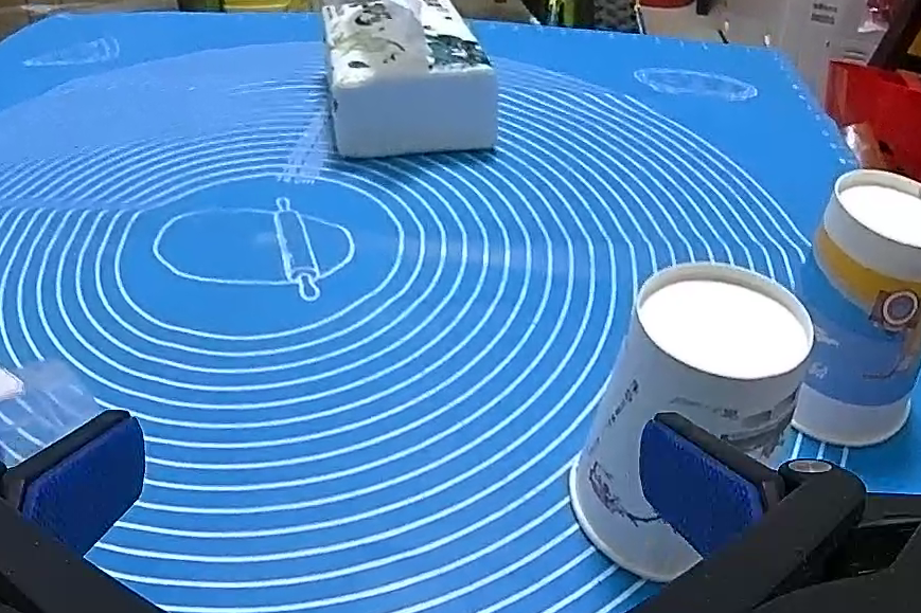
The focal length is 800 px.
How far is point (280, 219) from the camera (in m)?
0.39
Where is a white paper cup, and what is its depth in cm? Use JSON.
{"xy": [884, 245], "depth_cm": 21.9}
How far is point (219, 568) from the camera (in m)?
0.22
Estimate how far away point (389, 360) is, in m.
0.30
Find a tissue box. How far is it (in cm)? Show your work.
Pixel: (395, 102)
Edges: (329, 80), (491, 68)
Size in pixels = sqrt((491 - 329)^2 + (80 - 68)^2) = 162 px
True size ≈ 8.6 cm
Distance = focal length * true size / size in pixels = 800 * 8.6 / 162 = 42.5 cm
